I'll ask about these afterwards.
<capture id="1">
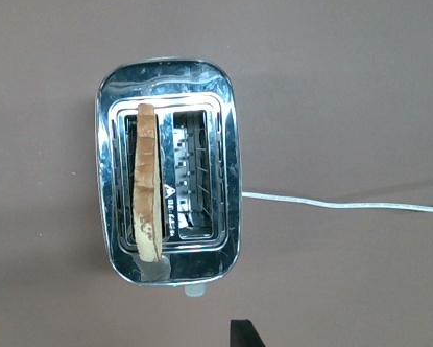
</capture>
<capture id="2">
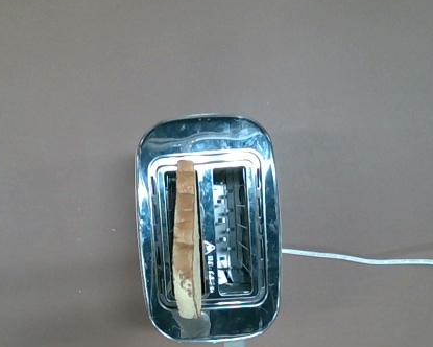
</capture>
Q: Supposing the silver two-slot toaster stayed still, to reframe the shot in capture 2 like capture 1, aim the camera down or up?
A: down
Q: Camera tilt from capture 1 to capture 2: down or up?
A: up
